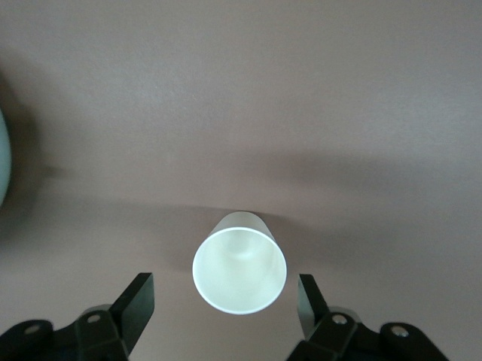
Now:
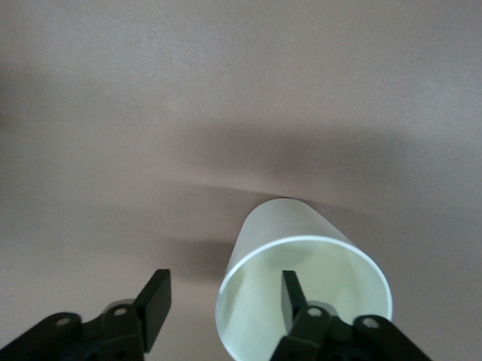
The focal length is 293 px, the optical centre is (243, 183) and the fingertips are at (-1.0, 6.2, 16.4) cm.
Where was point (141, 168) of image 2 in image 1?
[149, 197]
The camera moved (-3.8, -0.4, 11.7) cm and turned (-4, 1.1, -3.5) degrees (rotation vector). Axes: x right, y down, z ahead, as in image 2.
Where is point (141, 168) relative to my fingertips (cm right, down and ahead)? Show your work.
Same point in image 1: (149, 197)
Lens distortion: small
With the camera's turn undone = (149, 197) rotated by (4, -1.1, 3.5) degrees = (143, 171)
Parallax in y = 171 - 168 = 3 px, too small to triangulate
Depth ≈ 19.4 cm
Right of the camera = (x - centre x) * depth / focal length = (141 - 243) * 19.4 / 293 = -6.8 cm
Down from the camera = (y - centre y) * depth / focal length = (168 - 183) * 19.4 / 293 = -1.0 cm
Offset = (right, down, depth) - fingertips = (-6.8, -1.0, 19.4) - (-1.0, 6.2, 16.4) = (-5.8, -7.2, 3.0) cm
Between the fingers? no
